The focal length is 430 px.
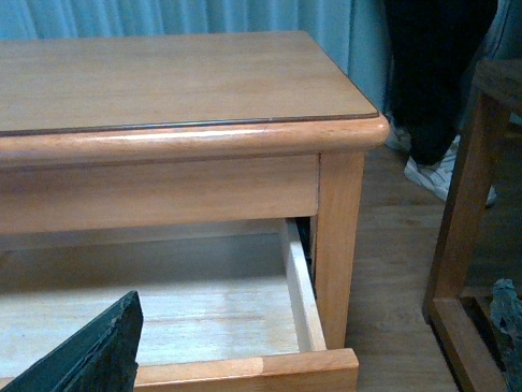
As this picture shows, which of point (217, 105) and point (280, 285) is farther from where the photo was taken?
point (280, 285)

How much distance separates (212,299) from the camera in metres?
0.43

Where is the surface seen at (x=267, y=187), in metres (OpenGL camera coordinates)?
(0.005, 0.007, -0.355)

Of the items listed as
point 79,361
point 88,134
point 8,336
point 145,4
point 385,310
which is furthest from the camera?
point 145,4

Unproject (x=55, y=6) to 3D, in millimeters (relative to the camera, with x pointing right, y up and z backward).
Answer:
(-489, 450, -1037)

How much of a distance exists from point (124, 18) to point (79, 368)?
1130mm

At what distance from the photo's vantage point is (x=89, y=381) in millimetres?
78

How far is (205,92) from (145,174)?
10.2 centimetres

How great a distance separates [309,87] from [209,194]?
14.1 centimetres

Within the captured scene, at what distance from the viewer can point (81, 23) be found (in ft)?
3.47

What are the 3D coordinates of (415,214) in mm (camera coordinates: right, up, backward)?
(392, -47, -1073)

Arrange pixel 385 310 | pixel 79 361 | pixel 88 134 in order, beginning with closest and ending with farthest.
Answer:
1. pixel 79 361
2. pixel 88 134
3. pixel 385 310

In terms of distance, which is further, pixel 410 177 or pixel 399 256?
pixel 410 177

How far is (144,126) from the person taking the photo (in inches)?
12.72

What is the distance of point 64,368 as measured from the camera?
0.07m

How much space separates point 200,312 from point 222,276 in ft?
0.17

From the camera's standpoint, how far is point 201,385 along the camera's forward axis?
0.767 ft

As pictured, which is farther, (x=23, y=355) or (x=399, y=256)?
(x=399, y=256)

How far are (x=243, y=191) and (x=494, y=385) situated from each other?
50.3cm

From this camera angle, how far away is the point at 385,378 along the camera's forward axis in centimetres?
67.5

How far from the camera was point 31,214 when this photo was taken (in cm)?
35.2

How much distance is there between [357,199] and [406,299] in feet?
1.76

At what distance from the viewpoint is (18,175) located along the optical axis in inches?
13.10
